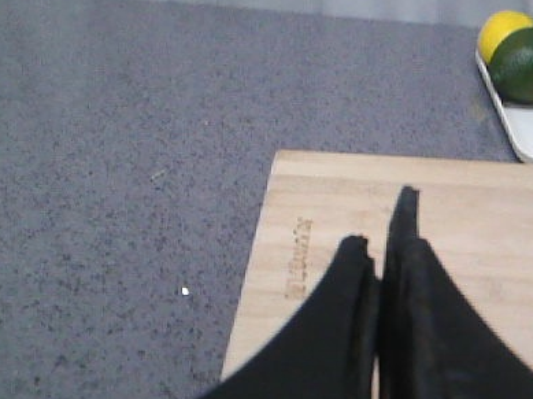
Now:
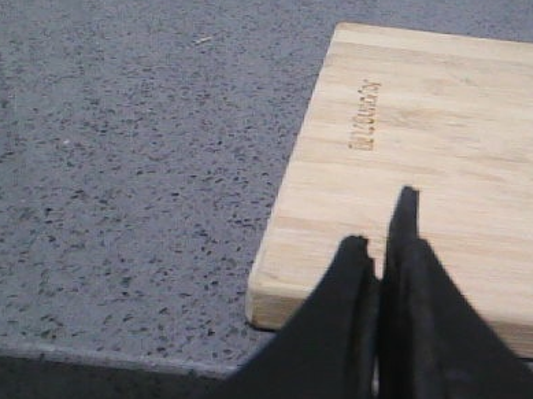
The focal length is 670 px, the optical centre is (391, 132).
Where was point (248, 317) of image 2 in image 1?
out of view
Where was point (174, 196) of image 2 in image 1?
[141, 354]
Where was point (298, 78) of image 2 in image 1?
[242, 211]
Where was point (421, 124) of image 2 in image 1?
hidden
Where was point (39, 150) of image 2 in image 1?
[23, 316]
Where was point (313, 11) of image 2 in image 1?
[255, 129]
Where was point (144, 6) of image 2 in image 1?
[102, 138]
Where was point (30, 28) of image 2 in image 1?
[1, 175]
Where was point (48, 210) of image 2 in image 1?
[37, 380]
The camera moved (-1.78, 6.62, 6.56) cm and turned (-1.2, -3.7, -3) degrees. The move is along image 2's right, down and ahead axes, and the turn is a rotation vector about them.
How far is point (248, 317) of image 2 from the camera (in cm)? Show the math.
Match in image 1: out of view, so can't triangulate
Estimated depth ≈ 20.1 cm
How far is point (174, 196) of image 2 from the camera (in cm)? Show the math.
Match in image 1: (141, 354)
Lens distortion: small
Corrected for the turn = (141, 354) rotated by (1.2, 3.7, 3) degrees = (180, 322)
Disparity in y = 322 - 196 = 126 px
Pixels from centre = 322 - 132 = 190 px
Depth = (focal length * move down - pixels from centre * move ahead) / disparity = (670 * 6.62 - 190 * 6.56) / 126 = (4435.4 - 1246.4) / 126 = 3189 / 126 = 25.3 cm
